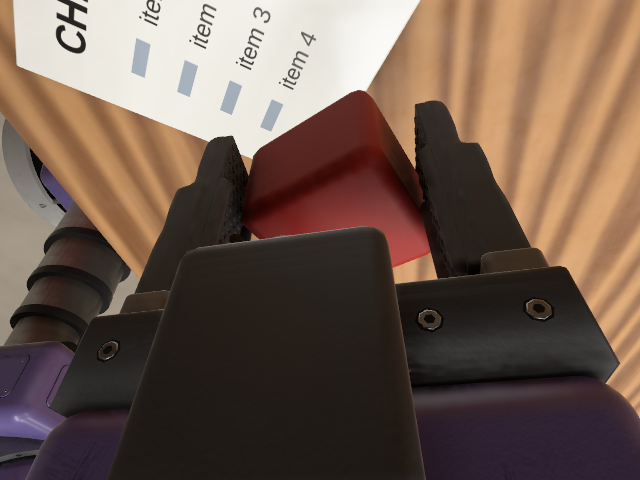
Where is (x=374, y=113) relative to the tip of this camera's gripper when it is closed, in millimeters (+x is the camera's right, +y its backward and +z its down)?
(16, 20, -8)

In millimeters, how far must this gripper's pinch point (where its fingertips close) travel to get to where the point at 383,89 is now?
204

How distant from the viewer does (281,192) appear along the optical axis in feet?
0.42

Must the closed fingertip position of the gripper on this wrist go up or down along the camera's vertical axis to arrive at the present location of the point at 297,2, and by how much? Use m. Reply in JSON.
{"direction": "up", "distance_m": 0.133}

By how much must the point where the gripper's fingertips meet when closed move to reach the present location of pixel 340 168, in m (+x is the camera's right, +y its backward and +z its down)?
(0.003, 0.034, 0.013)

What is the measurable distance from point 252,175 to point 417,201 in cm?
6.1

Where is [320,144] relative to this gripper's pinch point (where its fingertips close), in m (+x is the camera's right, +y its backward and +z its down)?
(-0.003, 0.023, 0.003)

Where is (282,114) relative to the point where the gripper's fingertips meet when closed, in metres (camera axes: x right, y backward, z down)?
(-0.035, -0.188, -0.074)

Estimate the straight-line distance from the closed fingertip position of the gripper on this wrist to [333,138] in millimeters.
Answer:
25

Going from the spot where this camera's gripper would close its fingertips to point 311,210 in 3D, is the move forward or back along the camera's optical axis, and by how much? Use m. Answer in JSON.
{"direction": "back", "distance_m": 0.024}

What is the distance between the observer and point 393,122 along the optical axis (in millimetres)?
351

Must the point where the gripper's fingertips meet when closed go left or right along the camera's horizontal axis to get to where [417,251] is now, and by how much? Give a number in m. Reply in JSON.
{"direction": "right", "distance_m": 0.033}

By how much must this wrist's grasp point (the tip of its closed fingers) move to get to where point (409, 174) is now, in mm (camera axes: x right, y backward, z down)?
(30, 8, 10)

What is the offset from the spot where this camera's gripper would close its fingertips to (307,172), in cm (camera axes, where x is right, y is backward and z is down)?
(-0.7, 2.9, 1.3)

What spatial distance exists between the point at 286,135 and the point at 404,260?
0.214 feet

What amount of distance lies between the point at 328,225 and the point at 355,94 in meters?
0.05

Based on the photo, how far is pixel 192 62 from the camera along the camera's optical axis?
31.1 cm

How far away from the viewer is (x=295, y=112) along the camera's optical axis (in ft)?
1.12

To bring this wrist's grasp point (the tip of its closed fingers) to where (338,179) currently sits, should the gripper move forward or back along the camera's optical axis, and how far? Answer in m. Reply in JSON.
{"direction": "back", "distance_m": 0.033}

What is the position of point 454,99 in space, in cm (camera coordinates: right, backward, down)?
(11.4, -33.6, -11.9)
